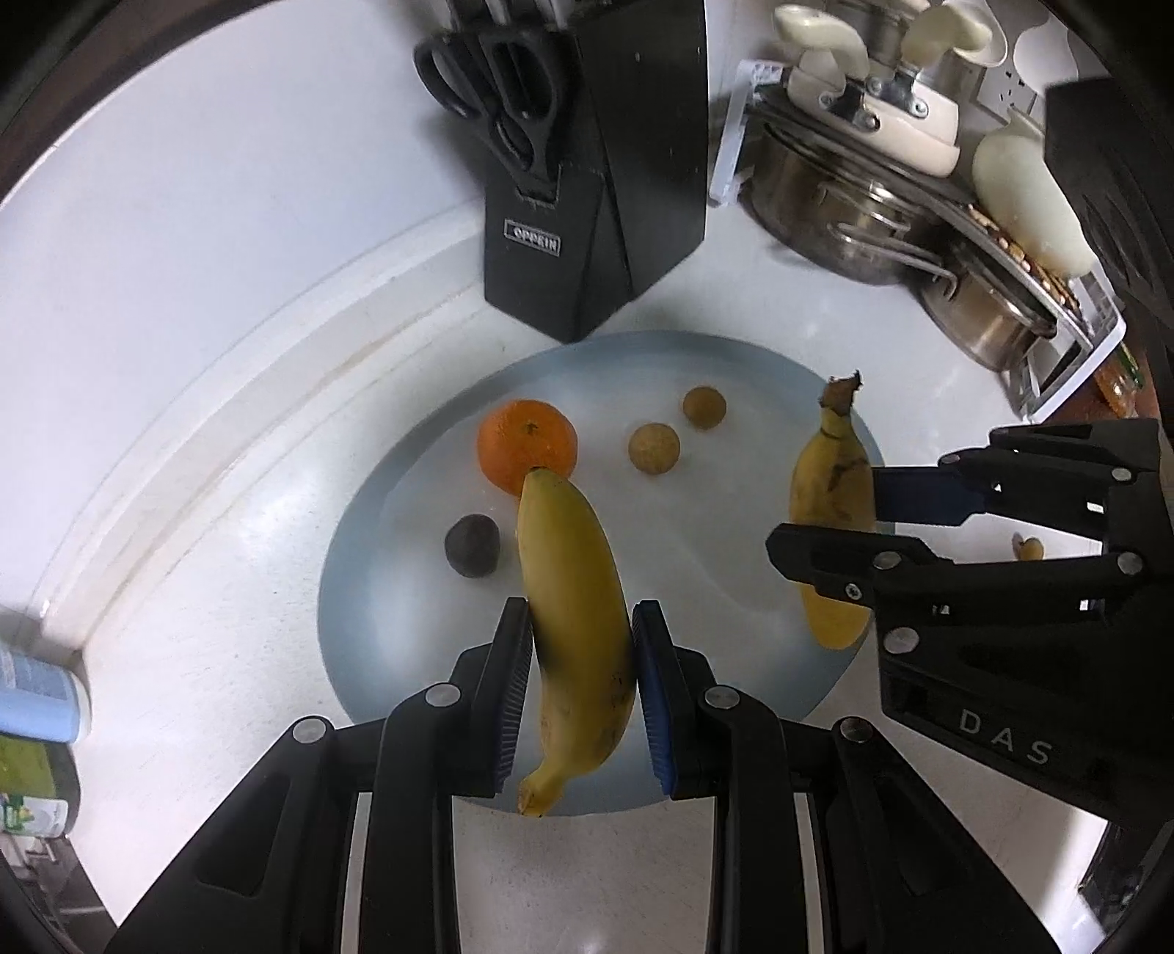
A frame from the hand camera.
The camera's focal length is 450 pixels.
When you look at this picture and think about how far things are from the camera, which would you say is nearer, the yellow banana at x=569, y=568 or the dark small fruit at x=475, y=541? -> the yellow banana
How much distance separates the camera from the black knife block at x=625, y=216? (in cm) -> 21.3 cm
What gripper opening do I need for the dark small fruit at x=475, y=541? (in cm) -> 2.5 cm
